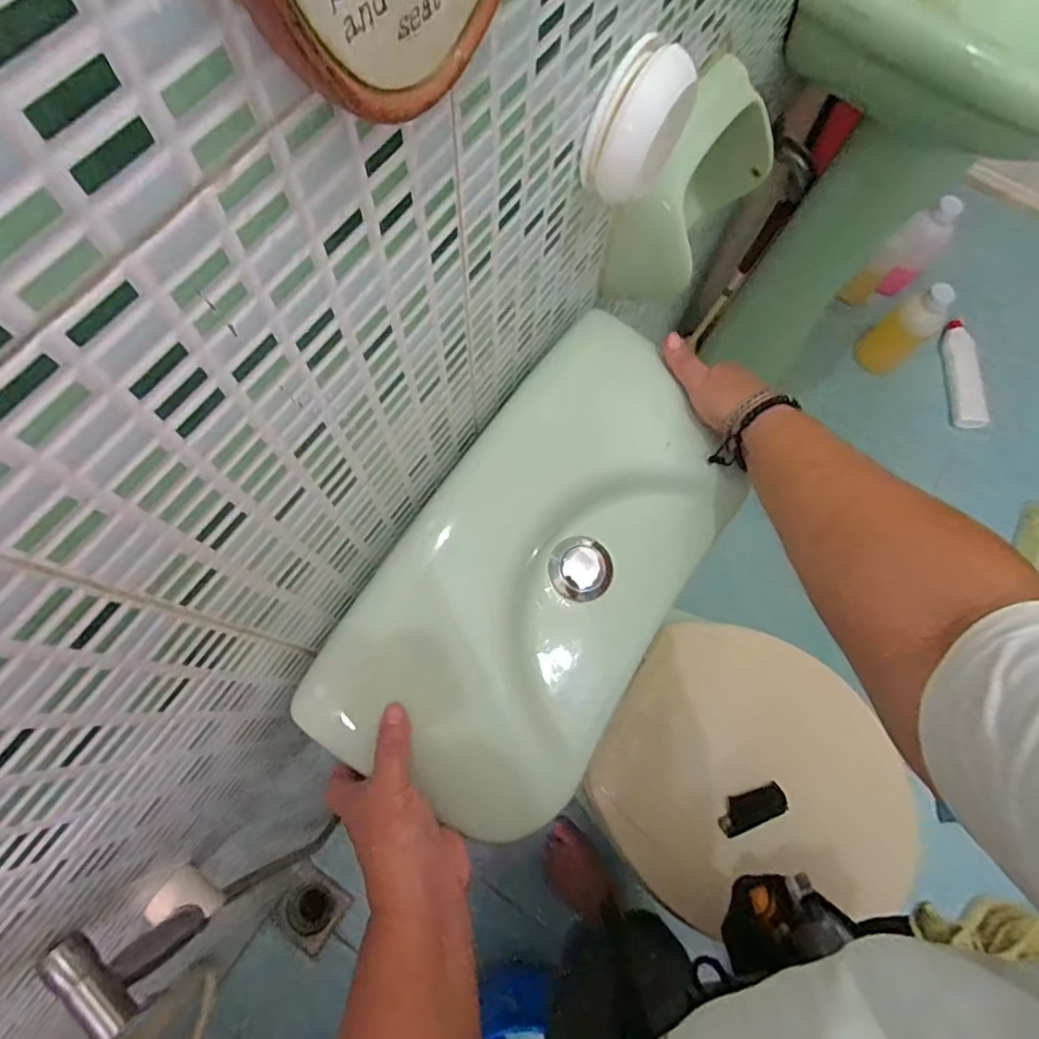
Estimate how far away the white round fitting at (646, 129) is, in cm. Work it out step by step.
Edges: (677, 43), (600, 199)
Physical span ≈ 9.5 cm
Span in pixels = √((677 − 600)² + (199 − 43)²) = 174 px
Focal length ≈ 590 px
Distance = focal length × physical span ÷ span in pixels = 590 × 9.5 ÷ 174 = 32.2 cm
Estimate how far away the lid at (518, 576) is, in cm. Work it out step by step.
Edges: (658, 354), (355, 770)
Physical span ≈ 36.7 cm
Span in pixels = √((658 − 355)² + (770 − 354)²) = 515 px
Distance = focal length × physical span ÷ span in pixels = 590 × 36.7 ÷ 515 = 42.0 cm
